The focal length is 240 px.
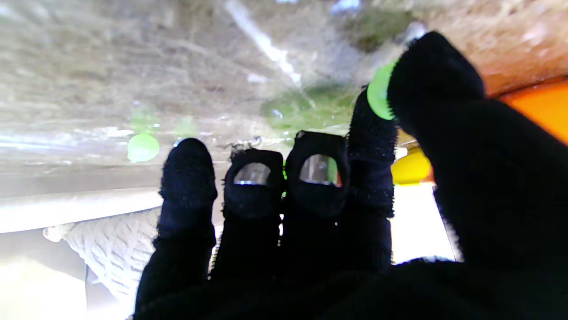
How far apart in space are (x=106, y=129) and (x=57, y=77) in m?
0.076

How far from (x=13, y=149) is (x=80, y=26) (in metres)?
0.225

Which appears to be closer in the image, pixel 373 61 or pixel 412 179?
pixel 373 61

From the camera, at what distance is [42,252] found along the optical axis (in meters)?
0.374

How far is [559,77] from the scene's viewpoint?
11.7 centimetres

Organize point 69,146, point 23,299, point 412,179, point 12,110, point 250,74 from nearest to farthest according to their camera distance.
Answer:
point 250,74, point 12,110, point 69,146, point 412,179, point 23,299

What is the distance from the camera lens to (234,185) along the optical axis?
0.286 feet

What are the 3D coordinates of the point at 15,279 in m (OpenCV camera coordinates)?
(-0.394, 0.179, 0.345)

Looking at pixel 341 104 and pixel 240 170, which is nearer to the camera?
pixel 240 170

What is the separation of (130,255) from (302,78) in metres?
0.454

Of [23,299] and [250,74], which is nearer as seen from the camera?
[250,74]

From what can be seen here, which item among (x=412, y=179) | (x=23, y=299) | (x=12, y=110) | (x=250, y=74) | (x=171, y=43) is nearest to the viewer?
(x=171, y=43)

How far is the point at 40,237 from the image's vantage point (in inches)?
15.01

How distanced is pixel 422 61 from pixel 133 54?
0.300 feet

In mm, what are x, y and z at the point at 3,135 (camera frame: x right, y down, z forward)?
(-196, -15, 164)

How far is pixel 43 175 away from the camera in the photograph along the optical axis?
39.7 centimetres

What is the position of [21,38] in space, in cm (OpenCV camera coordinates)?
(-8.0, -3.6, 7.2)

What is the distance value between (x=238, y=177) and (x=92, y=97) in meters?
0.087

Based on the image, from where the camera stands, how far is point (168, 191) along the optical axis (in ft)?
0.313

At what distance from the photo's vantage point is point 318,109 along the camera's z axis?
14.5cm

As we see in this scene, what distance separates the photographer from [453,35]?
81mm

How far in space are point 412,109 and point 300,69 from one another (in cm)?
4.8

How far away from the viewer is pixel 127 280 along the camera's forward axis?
0.395 m
